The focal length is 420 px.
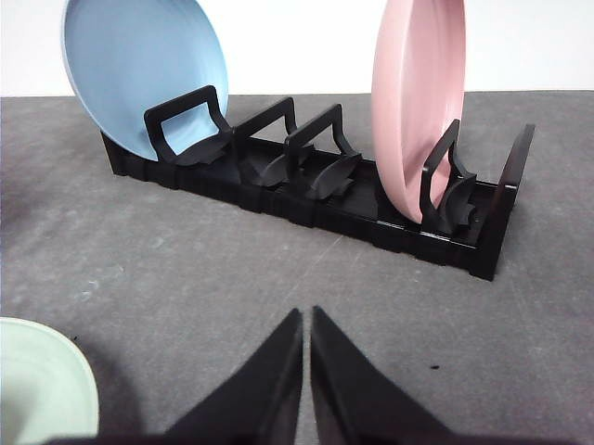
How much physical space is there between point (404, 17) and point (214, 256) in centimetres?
22.0

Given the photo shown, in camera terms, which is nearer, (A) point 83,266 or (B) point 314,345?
(B) point 314,345

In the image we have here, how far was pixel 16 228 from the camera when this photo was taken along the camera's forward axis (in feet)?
1.26

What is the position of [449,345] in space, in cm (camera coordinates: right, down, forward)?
(8.9, 7.7, 26.1)

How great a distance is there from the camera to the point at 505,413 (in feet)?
0.73

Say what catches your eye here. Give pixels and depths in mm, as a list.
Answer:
- black rack [306,185]: 372 mm

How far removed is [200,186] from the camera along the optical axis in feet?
1.38

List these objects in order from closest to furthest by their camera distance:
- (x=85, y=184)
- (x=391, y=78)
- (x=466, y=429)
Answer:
1. (x=466, y=429)
2. (x=391, y=78)
3. (x=85, y=184)

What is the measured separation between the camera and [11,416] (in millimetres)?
224

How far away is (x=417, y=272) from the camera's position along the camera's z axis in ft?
1.05

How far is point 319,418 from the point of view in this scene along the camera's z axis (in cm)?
9.9

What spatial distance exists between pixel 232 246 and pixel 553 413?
0.25m

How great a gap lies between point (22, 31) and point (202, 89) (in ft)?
1.42

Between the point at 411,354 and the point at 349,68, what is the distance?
53.5cm

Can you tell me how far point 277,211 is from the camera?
0.39 metres

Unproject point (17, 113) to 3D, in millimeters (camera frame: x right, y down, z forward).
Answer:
(-451, -169, 659)

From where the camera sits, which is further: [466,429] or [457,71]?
[457,71]

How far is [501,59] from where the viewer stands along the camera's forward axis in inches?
25.77
